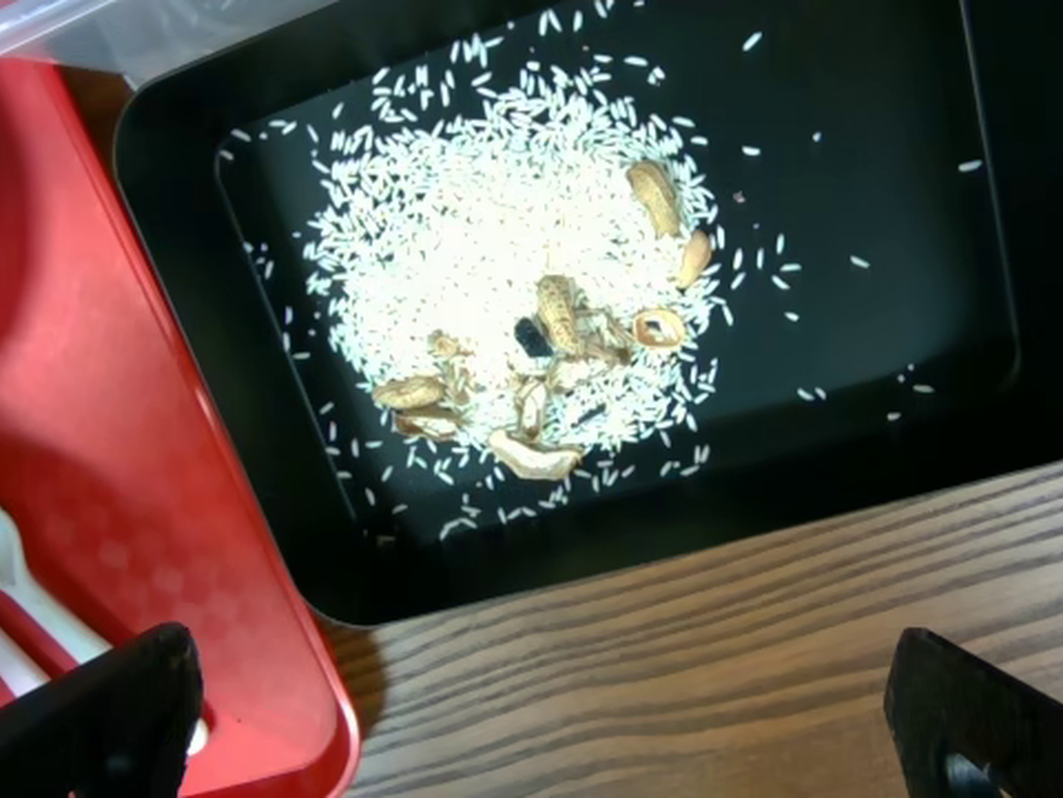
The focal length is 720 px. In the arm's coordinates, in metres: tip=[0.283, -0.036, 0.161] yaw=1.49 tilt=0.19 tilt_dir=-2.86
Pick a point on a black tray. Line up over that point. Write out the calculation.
Black tray: pixel (935, 85)
Going straight down, the gripper lands at: (576, 384)
Gap right in the image ~ 0.110 m
Gap up in the image ~ 0.097 m
Image right, in the arm's axes = (cos(yaw), sin(yaw)) = (cos(1.49), sin(1.49)) = (0.081, 0.997)
Image up, in the arm's axes = (-sin(yaw), cos(yaw)) = (-0.997, 0.081)
Move = gap right * image right + gap up * image up = 0.110 * (0.081, 0.997) + 0.097 * (-0.997, 0.081) = (-0.088, 0.118) m
Target = tip + move = (0.283, -0.036) + (-0.088, 0.118) = (0.195, 0.082) m
Length of the move = sqrt((-0.088)**2 + 0.118**2) = 0.147 m
Lined up before the move (within 0.02 m)? 0.147 >= 0.02, so no
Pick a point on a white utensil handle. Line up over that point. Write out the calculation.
White utensil handle: pixel (9, 661)
Going straight down, the gripper lands at: (576, 384)
Gap right in the image ~ -0.243 m
Gap up in the image ~ -0.131 m
Image right, in the arm's axes = (cos(yaw), sin(yaw)) = (cos(1.49), sin(1.49)) = (0.081, 0.997)
Image up, in the arm's axes = (-sin(yaw), cos(yaw)) = (-0.997, 0.081)
Move = gap right * image right + gap up * image up = -0.243 * (0.081, 0.997) + (-0.131) * (-0.997, 0.081) = (0.111, -0.253) m
Target = tip + move = (0.283, -0.036) + (0.111, -0.253) = (0.394, -0.289) m
Length of the move = sqrt(0.111**2 + (-0.253)**2) = 0.276 m
Lined up before the move (within 0.02 m)? 0.276 >= 0.02, so no
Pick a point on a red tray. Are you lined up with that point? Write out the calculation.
Red tray: pixel (58, 411)
Going straight down, the gripper lands at: (576, 384)
Gap right in the image ~ -0.205 m
Gap up in the image ~ -0.019 m
Image right, in the arm's axes = (cos(yaw), sin(yaw)) = (cos(1.49), sin(1.49)) = (0.081, 0.997)
Image up, in the arm's axes = (-sin(yaw), cos(yaw)) = (-0.997, 0.081)
Move = gap right * image right + gap up * image up = -0.205 * (0.081, 0.997) + (-0.019) * (-0.997, 0.081) = (0.002, -0.206) m
Target = tip + move = (0.283, -0.036) + (0.002, -0.206) = (0.285, -0.242) m
Length of the move = sqrt(0.002**2 + (-0.206)**2) = 0.206 m
Lined up (within 0.02 m)? 0.206 >= 0.02, so no
